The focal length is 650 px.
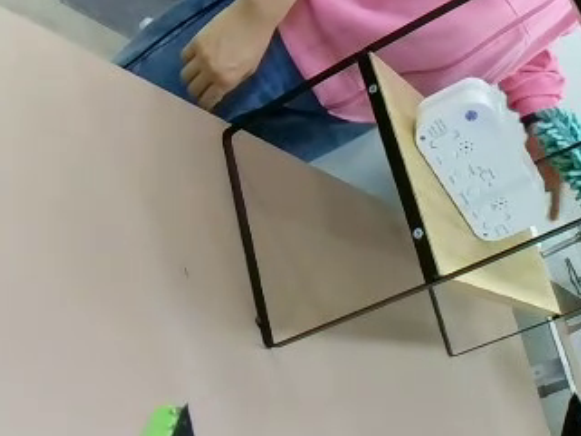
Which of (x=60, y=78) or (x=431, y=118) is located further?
(x=431, y=118)

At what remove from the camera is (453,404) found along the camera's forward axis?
0.79 metres

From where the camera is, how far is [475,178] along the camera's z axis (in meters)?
0.53

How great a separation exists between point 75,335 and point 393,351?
1.411ft

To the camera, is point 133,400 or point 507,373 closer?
point 133,400

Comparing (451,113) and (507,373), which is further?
(507,373)

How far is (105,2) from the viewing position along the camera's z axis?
1.62 m

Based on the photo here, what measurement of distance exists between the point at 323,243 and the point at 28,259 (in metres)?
0.38

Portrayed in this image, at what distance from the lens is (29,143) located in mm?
407

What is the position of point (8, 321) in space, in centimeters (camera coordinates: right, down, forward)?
(-15.5, 5.4, 33.2)

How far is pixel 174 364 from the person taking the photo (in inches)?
16.77

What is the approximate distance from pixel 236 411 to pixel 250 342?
6.8cm

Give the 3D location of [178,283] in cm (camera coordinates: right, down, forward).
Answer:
(-8.2, 4.6, 46.9)

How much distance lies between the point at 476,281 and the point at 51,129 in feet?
1.14

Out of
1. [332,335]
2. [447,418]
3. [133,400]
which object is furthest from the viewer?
[447,418]

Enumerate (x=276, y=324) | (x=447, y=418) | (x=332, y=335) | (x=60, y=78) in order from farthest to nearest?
(x=447, y=418) → (x=332, y=335) → (x=276, y=324) → (x=60, y=78)

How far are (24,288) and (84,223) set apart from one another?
0.08 meters

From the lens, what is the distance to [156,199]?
0.49m

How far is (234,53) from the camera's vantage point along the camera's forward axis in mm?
680

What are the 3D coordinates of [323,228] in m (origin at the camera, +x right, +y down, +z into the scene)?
(0.035, 0.012, 0.708)

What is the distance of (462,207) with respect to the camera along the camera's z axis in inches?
21.04

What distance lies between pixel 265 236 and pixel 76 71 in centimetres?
22.6

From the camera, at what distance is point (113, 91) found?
20.02 inches
